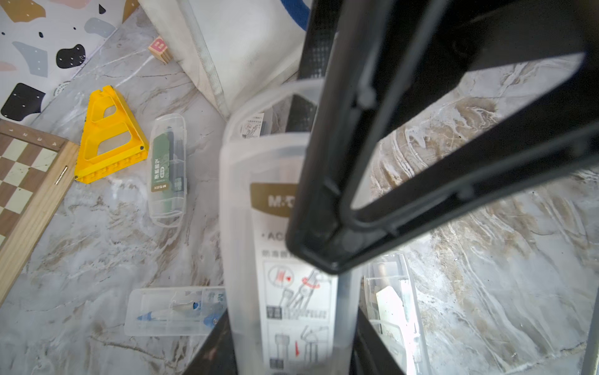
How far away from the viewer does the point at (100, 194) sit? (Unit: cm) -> 27.1 centimeters from the camera.
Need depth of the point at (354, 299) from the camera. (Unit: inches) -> It's about 2.5 inches away.
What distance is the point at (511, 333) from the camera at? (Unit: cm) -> About 19.2 centimeters from the camera.
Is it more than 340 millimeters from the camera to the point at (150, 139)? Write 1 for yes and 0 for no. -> 0
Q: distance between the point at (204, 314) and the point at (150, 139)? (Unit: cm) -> approx 21.1 centimeters
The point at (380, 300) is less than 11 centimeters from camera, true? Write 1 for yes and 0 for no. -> 0
